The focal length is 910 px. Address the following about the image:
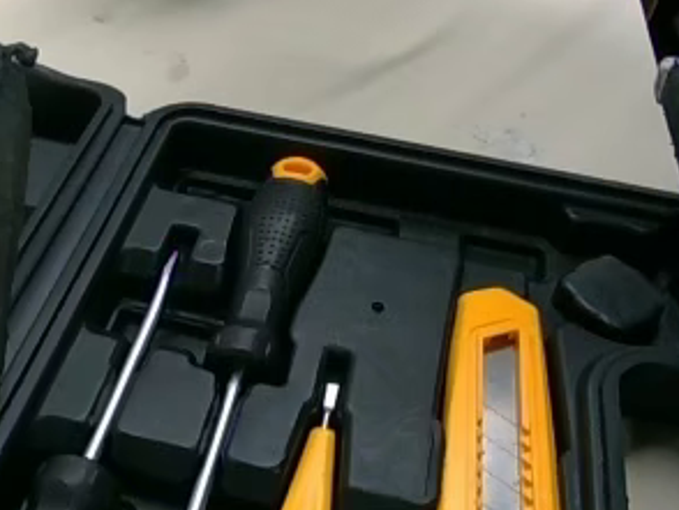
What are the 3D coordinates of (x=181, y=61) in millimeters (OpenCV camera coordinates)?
(-68, -84, 382)

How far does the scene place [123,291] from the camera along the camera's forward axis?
26.4 centimetres

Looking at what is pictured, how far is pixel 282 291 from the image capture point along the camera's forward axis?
0.257 meters

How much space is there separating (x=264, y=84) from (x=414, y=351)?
169mm

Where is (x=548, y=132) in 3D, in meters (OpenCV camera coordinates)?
(0.086, -0.051, 0.377)

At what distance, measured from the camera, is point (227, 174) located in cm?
30.3

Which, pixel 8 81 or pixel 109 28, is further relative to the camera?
pixel 109 28

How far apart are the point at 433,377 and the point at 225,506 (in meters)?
0.063

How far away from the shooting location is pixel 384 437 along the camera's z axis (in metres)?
0.231

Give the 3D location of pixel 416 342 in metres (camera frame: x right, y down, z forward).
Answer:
(0.021, 0.023, 0.254)

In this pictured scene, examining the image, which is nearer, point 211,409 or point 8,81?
point 8,81

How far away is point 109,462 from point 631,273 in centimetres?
16.0

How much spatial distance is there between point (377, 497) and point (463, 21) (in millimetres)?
274

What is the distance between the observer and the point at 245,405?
234mm

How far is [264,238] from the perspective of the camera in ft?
0.878

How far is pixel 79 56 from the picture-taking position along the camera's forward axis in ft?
1.232

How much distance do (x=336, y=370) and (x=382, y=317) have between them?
0.068 feet

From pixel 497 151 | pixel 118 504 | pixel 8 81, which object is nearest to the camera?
pixel 8 81

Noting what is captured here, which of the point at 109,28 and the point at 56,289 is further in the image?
the point at 109,28

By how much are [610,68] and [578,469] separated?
240mm

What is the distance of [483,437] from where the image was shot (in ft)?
0.778

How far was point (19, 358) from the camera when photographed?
231mm

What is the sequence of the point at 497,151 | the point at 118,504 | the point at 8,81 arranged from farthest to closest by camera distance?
1. the point at 497,151
2. the point at 118,504
3. the point at 8,81
